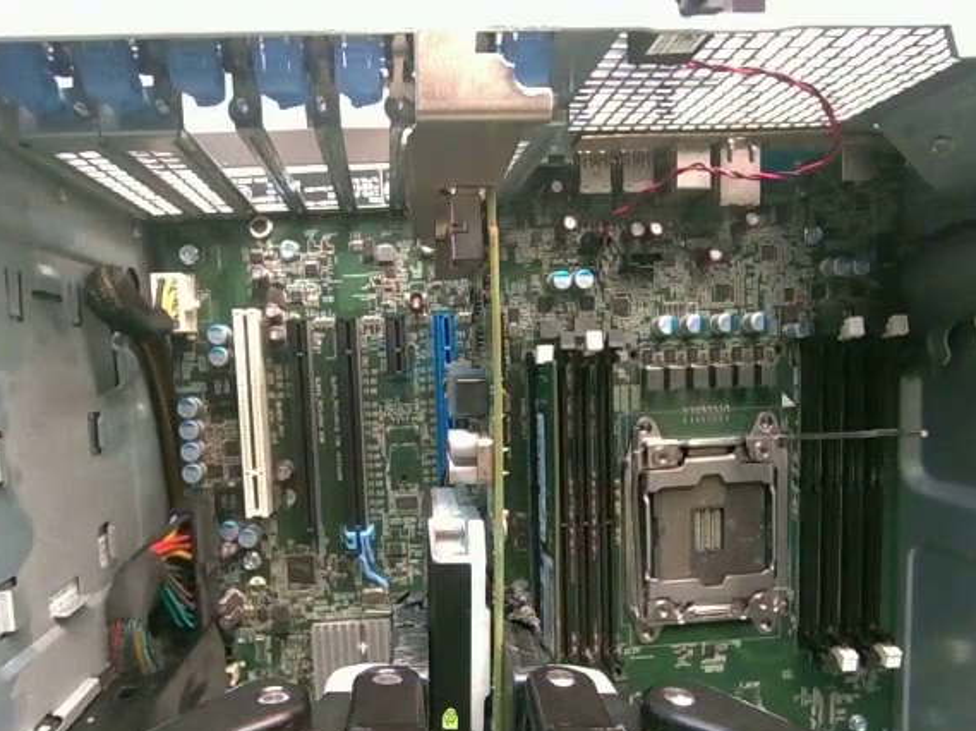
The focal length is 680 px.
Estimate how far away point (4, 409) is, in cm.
17.6
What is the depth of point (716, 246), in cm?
29.4
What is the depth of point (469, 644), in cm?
12.5
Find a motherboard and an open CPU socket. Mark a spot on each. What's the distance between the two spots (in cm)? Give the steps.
Motherboard: pixel (378, 462), depth ≈ 29.4 cm
Open CPU socket: pixel (705, 515), depth ≈ 30.2 cm
Offset across the image ≈ 14.8 cm
Depth offset = 30.2 - 29.4 = 0.8 cm
Distance = √(offset across the image² + depth offset²) = √(14.8² + 0.8²) = 14.8 cm
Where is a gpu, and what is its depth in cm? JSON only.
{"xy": [458, 584], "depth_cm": 12.6}
